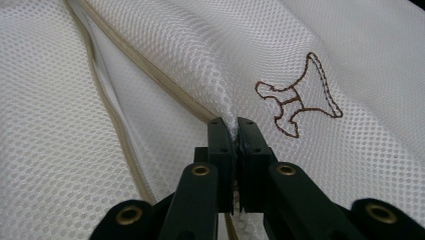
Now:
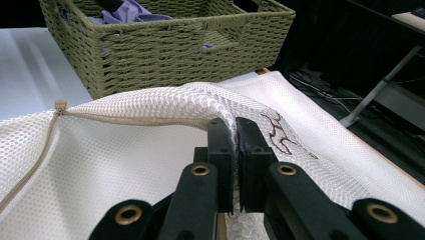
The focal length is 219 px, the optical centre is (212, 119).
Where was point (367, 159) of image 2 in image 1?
out of view
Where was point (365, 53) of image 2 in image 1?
out of view
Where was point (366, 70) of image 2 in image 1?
out of view
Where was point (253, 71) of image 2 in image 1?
out of view
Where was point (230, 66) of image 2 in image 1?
out of view
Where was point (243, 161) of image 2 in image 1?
on the gripper
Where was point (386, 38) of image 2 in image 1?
out of view
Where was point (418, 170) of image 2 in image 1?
out of view
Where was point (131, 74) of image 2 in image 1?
out of view
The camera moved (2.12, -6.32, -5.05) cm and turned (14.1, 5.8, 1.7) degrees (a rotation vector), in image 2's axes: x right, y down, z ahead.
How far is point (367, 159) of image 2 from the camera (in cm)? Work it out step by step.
In image 1: out of view, so can't triangulate
Depth ≈ 33.8 cm
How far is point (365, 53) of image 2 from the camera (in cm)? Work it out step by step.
In image 1: out of view, so can't triangulate
Depth ≈ 164.6 cm
